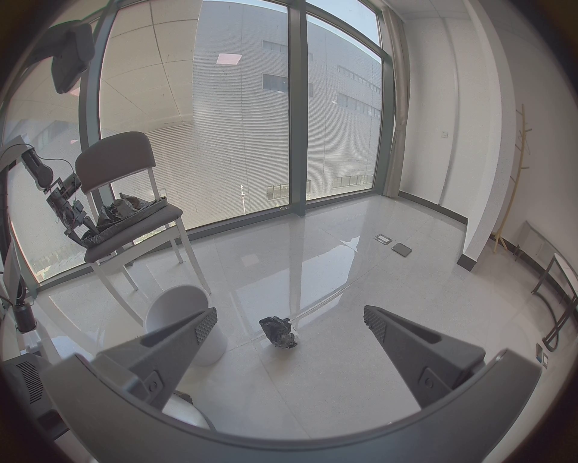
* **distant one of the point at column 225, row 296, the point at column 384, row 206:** the point at column 384, row 206
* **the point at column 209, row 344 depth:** 0.38m
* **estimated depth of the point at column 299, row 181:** 1.30m
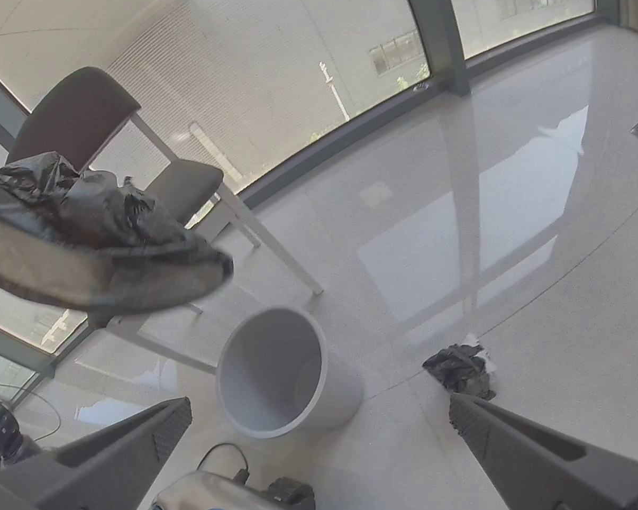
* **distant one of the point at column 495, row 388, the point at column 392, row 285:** the point at column 392, row 285
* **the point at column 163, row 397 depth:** 0.81m
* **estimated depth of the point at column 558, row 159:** 0.62m
